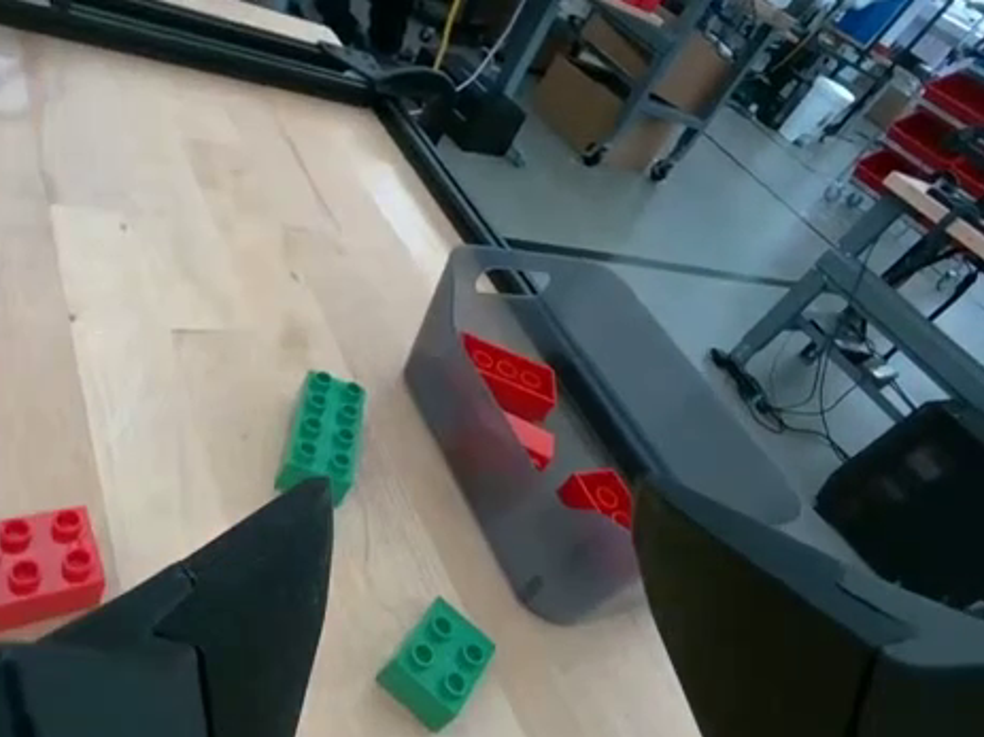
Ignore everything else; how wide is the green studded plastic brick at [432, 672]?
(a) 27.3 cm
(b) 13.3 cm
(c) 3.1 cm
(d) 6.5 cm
(c) 3.1 cm

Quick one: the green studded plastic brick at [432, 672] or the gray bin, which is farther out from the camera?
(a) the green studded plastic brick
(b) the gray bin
(b) the gray bin

